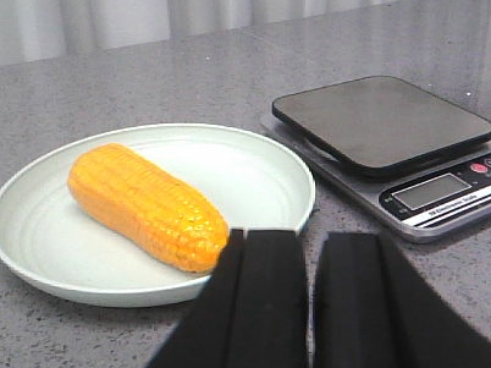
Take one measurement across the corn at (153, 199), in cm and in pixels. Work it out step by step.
Physical size ≈ 4.3 cm
Edges: (129, 238), (169, 175)
Apparent size = √((169 - 129)² + (238 - 175)²) = 75 px
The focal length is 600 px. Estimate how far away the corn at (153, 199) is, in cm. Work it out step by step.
Distance from the camera = focal length × physical size / apparent size = 600 × 4.3 / 75 = 34.4 cm
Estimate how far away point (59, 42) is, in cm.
70.8
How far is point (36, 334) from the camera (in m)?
0.307
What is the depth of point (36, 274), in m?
0.305
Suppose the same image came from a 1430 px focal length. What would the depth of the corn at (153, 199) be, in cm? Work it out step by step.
Distance from the camera = focal length × physical size / apparent size = 1430 × 4.3 / 75 = 82.0 cm
